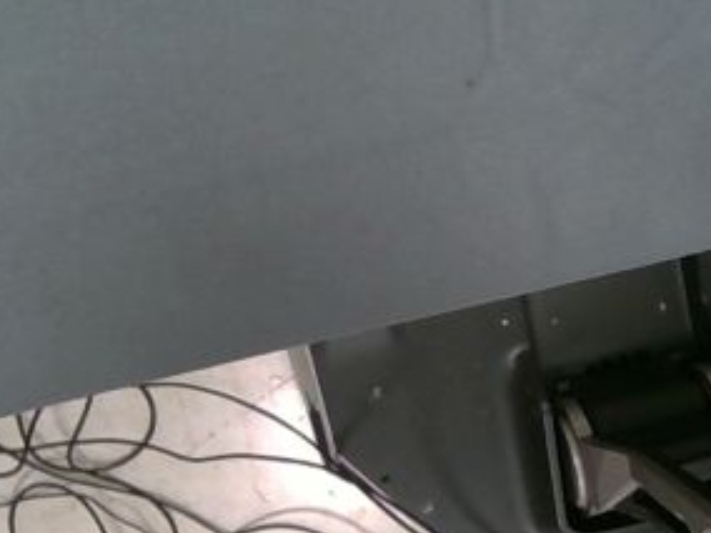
* **d(the surface at (604,153), the surface at (667,391)):** 0.71m
* **the surface at (399,6) depth value:** 0.28m
* **the surface at (554,494) camera range:** 1.02m
* **camera depth of the surface at (421,211):** 0.30m
* **estimated depth of the surface at (652,113):** 0.30m
